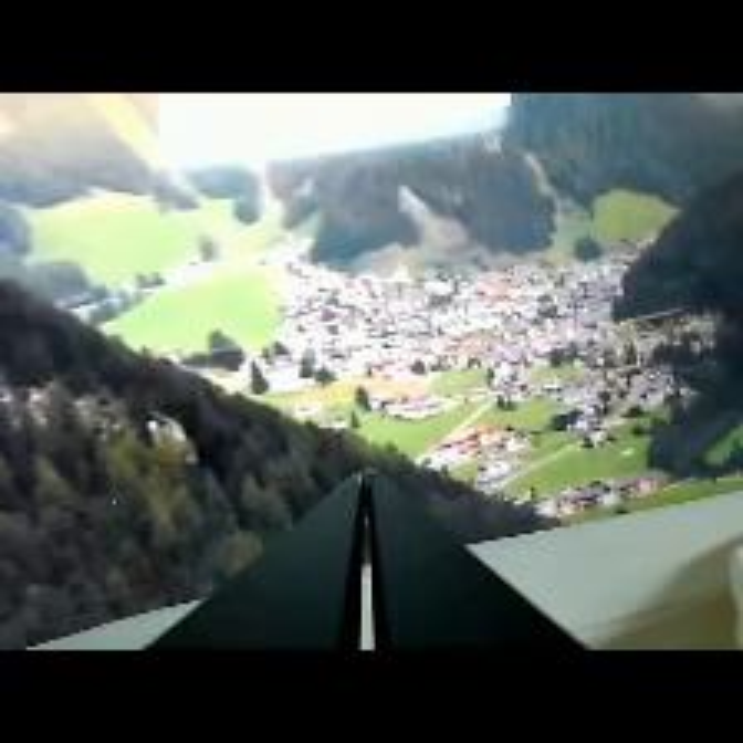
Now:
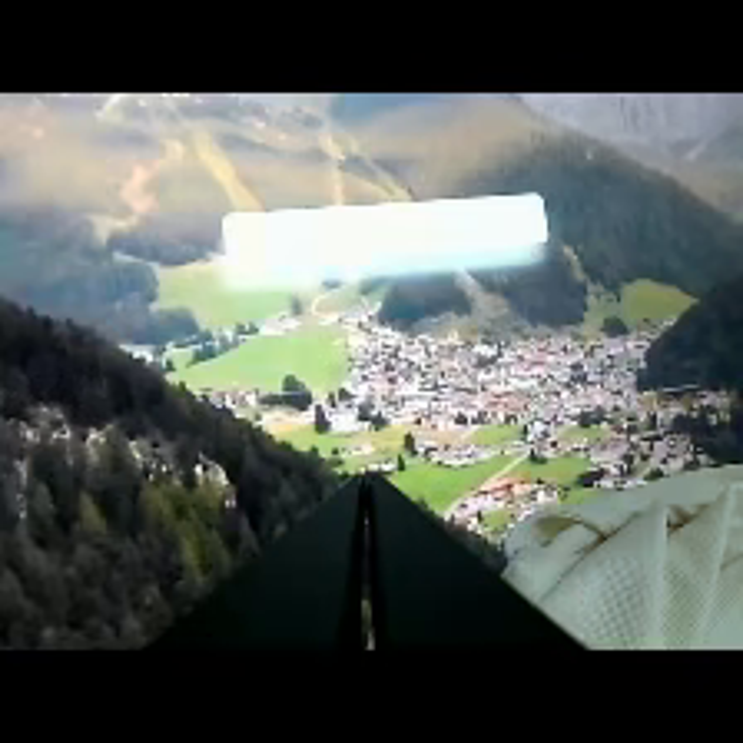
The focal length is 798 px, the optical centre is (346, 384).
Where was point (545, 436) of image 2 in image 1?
[513, 379]
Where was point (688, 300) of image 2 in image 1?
[670, 211]
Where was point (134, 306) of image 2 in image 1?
[4, 261]
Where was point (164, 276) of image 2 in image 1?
[36, 221]
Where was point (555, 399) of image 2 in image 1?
[522, 337]
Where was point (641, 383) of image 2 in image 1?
[618, 312]
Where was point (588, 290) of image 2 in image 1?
[556, 206]
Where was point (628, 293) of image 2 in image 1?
[602, 208]
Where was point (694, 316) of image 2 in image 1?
[677, 230]
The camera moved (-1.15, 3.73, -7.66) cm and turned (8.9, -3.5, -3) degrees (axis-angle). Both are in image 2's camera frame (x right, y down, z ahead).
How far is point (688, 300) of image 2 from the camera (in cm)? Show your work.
Same point in image 1: (670, 211)
Lens distortion: small
Corrected for the turn = (670, 211) rotated by (-8.9, 3.5, 3) degrees = (727, 353)
Parallax in y = 353 − 300 = 53 px
Pixels from centre = 353 − 384 = -31 px
Depth = (focal length × move down − pixels from centre × move ahead) ÷ parallax = (798 × 3.73 − (-31) × (-7.66)) ÷ 53 = (2976.54 − 237.46) ÷ 53 = 2739.08 ÷ 53 = 51.7 cm
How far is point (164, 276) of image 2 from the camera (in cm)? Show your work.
Same point in image 1: (36, 221)
Lens distortion: small
Corrected for the turn = (36, 221) rotated by (-8.9, 3.5, 3) degrees = (102, 335)
Parallax in x = 102 − 164 = -62 px
Pixels from centre = 102 − 346 = -244 px
Depth = (focal length × move right − pixels from centre × move ahead) ÷ parallax = (798 × (-1.15) − (-244) × (-7.66)) ÷ (-62) = (-917.7 − 1869.04) ÷ (-62) = -2786.74 ÷ (-62) = 44.9 cm
